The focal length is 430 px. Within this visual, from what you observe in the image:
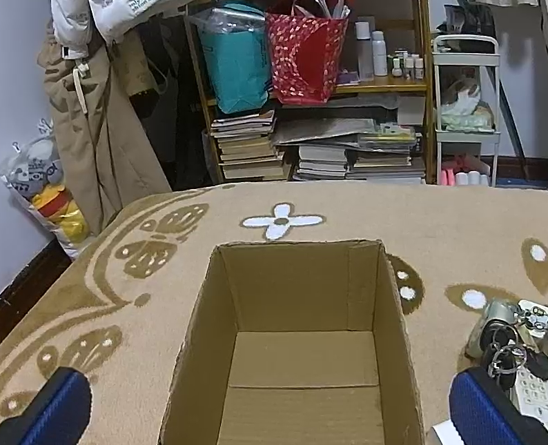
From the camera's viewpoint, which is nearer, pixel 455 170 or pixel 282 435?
pixel 282 435

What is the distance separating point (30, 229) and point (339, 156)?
41.23 inches

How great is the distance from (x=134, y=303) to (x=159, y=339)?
0.08 m

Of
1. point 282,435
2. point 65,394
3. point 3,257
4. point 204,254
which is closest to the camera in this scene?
point 65,394

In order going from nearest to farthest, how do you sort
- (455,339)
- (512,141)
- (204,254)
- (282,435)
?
(282,435), (455,339), (204,254), (512,141)

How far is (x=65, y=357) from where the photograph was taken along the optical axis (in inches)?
17.18

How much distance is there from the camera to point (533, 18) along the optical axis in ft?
3.71

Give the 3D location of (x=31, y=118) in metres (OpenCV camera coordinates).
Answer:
(-0.819, -0.365, 1.251)

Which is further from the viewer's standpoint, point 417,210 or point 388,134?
point 388,134

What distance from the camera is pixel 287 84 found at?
1115 millimetres

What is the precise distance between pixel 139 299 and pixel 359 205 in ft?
1.08

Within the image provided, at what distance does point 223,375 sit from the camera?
0.35m

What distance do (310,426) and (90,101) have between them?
1100 mm

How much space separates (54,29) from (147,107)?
40.8cm

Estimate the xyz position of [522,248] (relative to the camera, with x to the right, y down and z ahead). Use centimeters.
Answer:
(31.2, 2.9, 47.2)

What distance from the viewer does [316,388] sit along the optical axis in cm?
35.4

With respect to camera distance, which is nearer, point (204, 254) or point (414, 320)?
point (414, 320)

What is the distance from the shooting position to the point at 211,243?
57.4 centimetres

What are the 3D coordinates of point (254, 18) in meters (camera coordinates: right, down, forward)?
(-0.053, -0.562, 1.081)

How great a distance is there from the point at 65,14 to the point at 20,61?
1.329 ft

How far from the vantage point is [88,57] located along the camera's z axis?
1.07 metres

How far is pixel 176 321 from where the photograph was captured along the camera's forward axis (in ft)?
1.49

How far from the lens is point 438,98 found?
1112 mm
